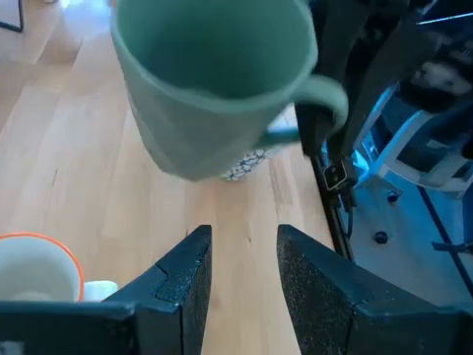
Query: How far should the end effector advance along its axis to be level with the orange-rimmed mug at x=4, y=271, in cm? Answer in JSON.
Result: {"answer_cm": 10.8}
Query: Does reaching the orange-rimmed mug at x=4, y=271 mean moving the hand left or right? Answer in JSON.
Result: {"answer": "left"}
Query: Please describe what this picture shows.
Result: The picture shows a green mug close to the camera above a light wooden table, with a white orange-rimmed mug at the left, a patterned item behind the green mug, and black gripper fingers at the bottom.
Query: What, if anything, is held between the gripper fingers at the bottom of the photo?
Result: Nothing is held between those gripper fingers.
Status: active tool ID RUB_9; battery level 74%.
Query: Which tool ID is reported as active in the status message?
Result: RUB_9
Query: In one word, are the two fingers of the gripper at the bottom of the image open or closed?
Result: Open
